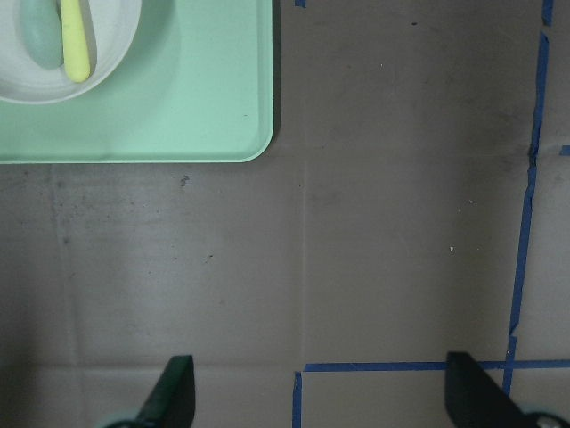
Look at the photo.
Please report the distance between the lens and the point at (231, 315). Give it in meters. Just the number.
0.446
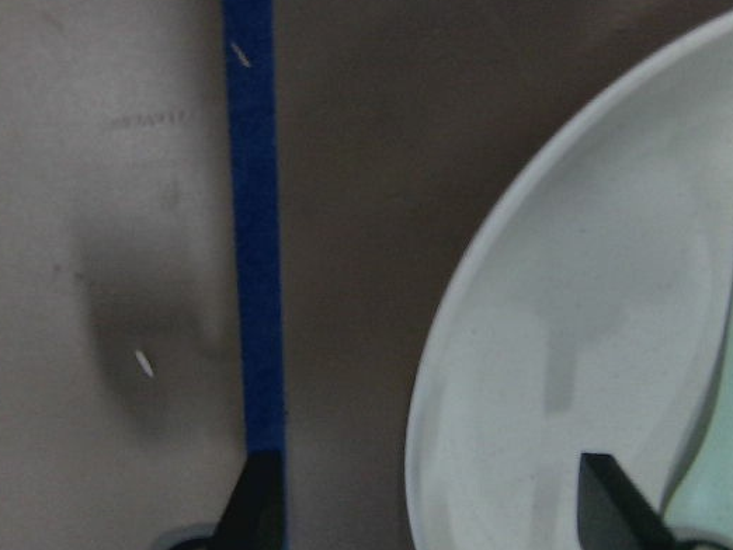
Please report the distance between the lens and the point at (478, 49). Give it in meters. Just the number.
0.152
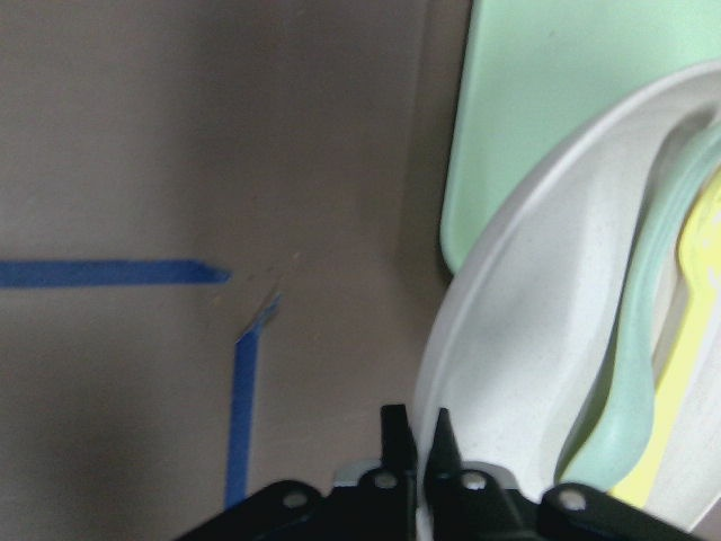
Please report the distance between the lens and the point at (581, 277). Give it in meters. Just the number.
0.165
